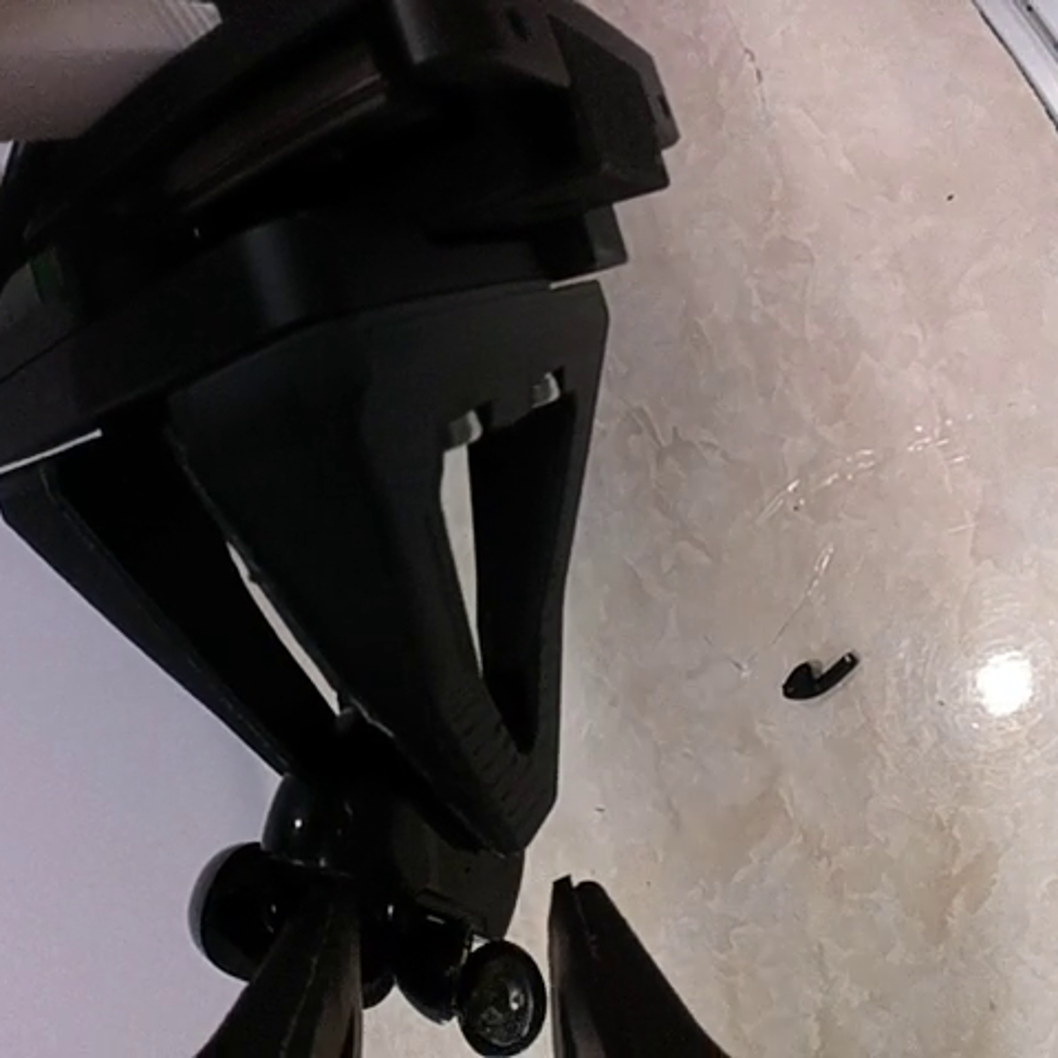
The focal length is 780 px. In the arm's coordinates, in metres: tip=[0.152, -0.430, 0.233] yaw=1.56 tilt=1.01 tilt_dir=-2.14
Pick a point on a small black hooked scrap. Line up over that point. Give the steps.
Small black hooked scrap: pixel (814, 677)
Spot straight below the gripper: (466, 911)
Offset right in the picture ≈ -0.063 m, after correcting for the viewing angle (in raw pixels, the point is right of the landing spot)
Offset up in the picture ≈ -0.007 m, after correcting for the viewing angle (in raw pixels, the point is above the landing spot)
Picture right, in the arm's axes = (cos(yaw), sin(yaw)) = (cos(1.56), sin(1.56)) = (0.011, 1.000)
Picture up, in the arm's axes = (-sin(yaw), cos(yaw)) = (-1.000, 0.011)
Move = offset right × picture right + offset up × picture up = -0.063 × (0.011, 1.000) + (-0.007) × (-1.000, 0.011) = (0.006, -0.063) m
Target = tip + move = (0.152, -0.430) + (0.006, -0.063) = (0.158, -0.493) m
Length of the move = √(0.006² + (-0.063)²) = 0.063 m
Lined up before the move (within 0.02 m)? 0.063 ≥ 0.02, so no
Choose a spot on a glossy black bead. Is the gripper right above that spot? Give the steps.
Glossy black bead: pixel (497, 1003)
Spot straight below the gripper: (466, 911)
Offset right in the picture ≈ 0.003 m
Offset up in the picture ≈ -0.014 m
Picture right, in the arm's axes = (cos(yaw), sin(yaw)) = (cos(1.56), sin(1.56)) = (0.011, 1.000)
Picture up, in the arm's axes = (-sin(yaw), cos(yaw)) = (-1.000, 0.011)
Move = offset right × picture right + offset up × picture up = 0.003 × (0.011, 1.000) + (-0.014) × (-1.000, 0.011) = (0.014, 0.003) m
Target = tip + move = (0.152, -0.430) + (0.014, 0.003) = (0.166, -0.427) m
Length of the move = √(0.014² + 0.003²) = 0.014 m
Lined up (within 0.02 m)? 0.014 < 0.02, so yes
